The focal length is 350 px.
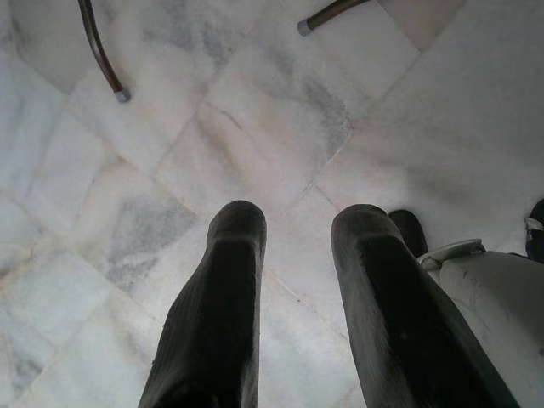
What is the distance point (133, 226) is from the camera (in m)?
0.657

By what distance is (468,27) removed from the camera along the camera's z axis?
521mm

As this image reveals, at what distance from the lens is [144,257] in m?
0.657

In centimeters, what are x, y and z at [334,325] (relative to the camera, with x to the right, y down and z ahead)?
(10.2, 20.9, 59.6)

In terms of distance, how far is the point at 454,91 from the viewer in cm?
53.2

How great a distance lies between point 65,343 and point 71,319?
0.178ft

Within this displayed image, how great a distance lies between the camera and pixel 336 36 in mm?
562

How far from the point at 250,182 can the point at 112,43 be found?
1.178 feet

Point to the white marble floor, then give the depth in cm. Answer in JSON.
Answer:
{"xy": [255, 128], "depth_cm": 60.2}

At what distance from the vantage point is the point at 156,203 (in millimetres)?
645

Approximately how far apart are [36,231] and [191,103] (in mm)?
418

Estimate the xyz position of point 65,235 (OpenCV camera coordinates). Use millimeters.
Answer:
(-417, 65, 689)

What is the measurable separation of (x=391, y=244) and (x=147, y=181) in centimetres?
63.0

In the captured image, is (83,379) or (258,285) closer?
(258,285)

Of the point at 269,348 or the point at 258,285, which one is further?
the point at 269,348

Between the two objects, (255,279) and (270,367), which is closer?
(255,279)

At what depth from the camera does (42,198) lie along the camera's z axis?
69.3 cm

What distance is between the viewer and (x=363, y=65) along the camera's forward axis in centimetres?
55.8
